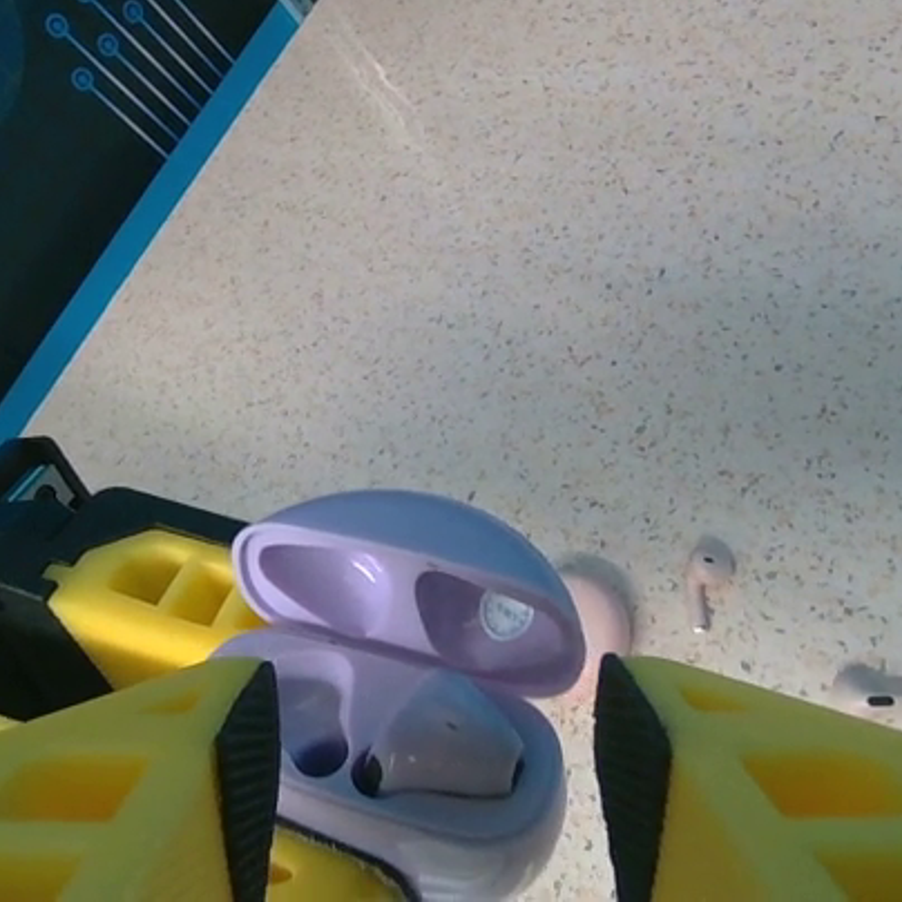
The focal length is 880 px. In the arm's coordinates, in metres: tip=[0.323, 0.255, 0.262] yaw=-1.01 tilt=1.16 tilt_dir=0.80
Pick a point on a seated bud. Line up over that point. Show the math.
Seated bud: at (461, 742)
Going straight down, the gripper lands at: (490, 727)
Gap right in the picture: about -0.003 m
Gap up in the picture: about -0.001 m
Picture right, in the arm's axes = (cos(yaw), sin(yaw)) = (cos(-1.01), sin(-1.01)) = (0.532, -0.847)
Picture up, in the arm's axes = (-sin(yaw), cos(yaw)) = (0.847, 0.532)
Move = gap right * picture right + gap up * picture up = -0.003 * (0.532, -0.847) + (-0.001) * (0.847, 0.532) = (-0.002, 0.002) m
Target = tip + move = (0.323, 0.255) + (-0.002, 0.002) = (0.321, 0.257) m
Length of the move = sqrt((-0.002)^2 + 0.002^2) = 0.003 m
Lined up to begin with (within 0.02 m)? 0.003 < 0.02, so yes
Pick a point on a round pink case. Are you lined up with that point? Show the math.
Round pink case: at (603, 612)
Going straight down, the gripper lands at: (490, 727)
Gap right in the picture: about -0.054 m (as if seen from straight overhead; perspective puts the point's pixel right of the landing spot)
Gap up in the picture: about 0.099 m
Picture right, in the arm's axes = (cos(yaw), sin(yaw)) = (cos(-1.01), sin(-1.01)) = (0.532, -0.847)
Picture up, in the arm's axes = (-sin(yaw), cos(yaw)) = (0.847, 0.532)
Move = gap right * picture right + gap up * picture up = -0.054 * (0.532, -0.847) + 0.099 * (0.847, 0.532) = (0.055, 0.098) m
Target = tip + move = (0.323, 0.255) + (0.055, 0.098) = (0.378, 0.353) m
Length of the move = sqrt(0.055^2 + 0.098^2) = 0.112 m
Lined up (within 0.02 m)? 0.112 >= 0.02, so no
